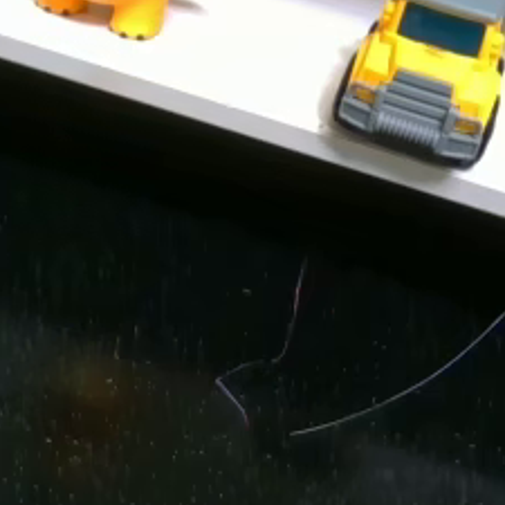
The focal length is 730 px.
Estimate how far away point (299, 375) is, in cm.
31.6
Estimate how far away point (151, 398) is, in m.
0.290
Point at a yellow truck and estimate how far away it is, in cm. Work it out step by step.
Position in the image: (416, 102)
Endpoints: (376, 26), (503, 71)
Size in pixels = √((503 - 376)² + (71 - 26)²) = 135 px
Real size ≈ 5.1 cm
Distance from the camera = focal length · real size / size in pixels = 730 · 5.1 / 135 = 27.6 cm
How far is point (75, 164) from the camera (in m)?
0.412
